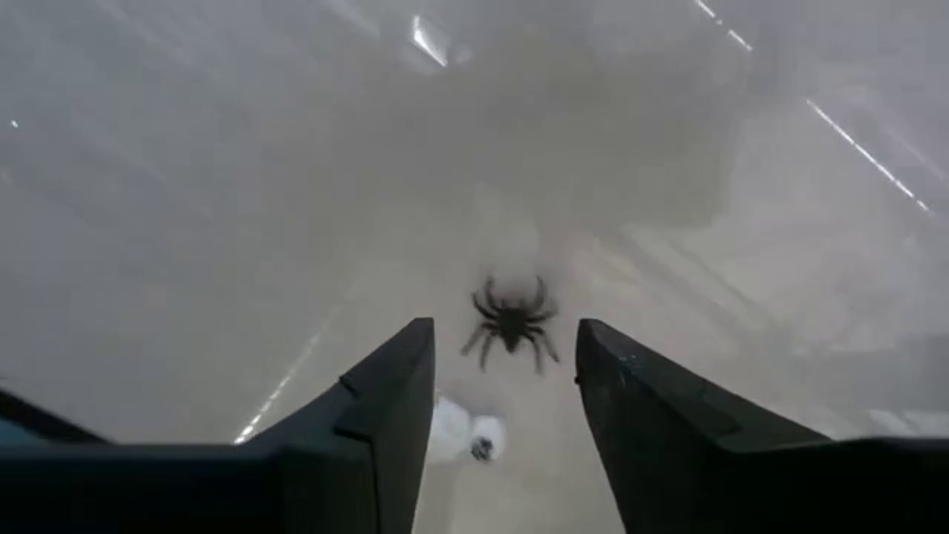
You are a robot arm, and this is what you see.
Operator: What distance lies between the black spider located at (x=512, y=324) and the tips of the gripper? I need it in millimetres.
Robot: 32 mm
